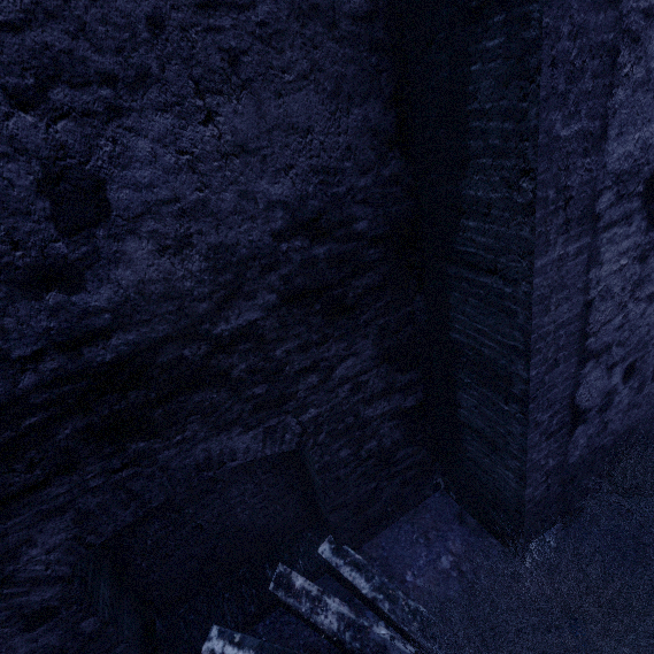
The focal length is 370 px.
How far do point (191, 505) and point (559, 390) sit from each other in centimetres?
252

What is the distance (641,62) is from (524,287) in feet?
3.53

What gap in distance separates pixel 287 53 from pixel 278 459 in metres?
2.52

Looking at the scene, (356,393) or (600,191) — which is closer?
(600,191)

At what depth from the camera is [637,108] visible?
173 cm

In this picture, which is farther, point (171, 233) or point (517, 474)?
point (517, 474)

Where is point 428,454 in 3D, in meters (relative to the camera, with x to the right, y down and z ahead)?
(0.86, 1.09, 3.13)

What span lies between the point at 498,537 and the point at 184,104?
11.4ft

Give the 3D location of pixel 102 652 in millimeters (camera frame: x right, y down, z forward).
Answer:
(-1302, 1890, 2105)

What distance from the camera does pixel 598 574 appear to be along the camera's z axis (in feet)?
7.68

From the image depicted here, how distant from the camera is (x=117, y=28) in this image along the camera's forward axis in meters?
1.33

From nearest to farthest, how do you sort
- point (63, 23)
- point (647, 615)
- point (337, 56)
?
1. point (63, 23)
2. point (337, 56)
3. point (647, 615)

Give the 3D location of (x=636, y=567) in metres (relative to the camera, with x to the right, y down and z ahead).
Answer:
(1.93, 1.51, 2.29)

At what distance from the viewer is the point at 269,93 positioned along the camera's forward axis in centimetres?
165

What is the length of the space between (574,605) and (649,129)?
105 inches

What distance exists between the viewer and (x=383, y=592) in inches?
102

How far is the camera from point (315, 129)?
1.80 m

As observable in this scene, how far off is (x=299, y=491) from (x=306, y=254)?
79.4 inches

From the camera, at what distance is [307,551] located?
299 centimetres

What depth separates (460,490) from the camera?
10.2 feet

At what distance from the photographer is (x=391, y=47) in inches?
73.6

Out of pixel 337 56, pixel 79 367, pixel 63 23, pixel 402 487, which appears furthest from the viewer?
pixel 402 487

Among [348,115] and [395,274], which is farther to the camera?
[395,274]
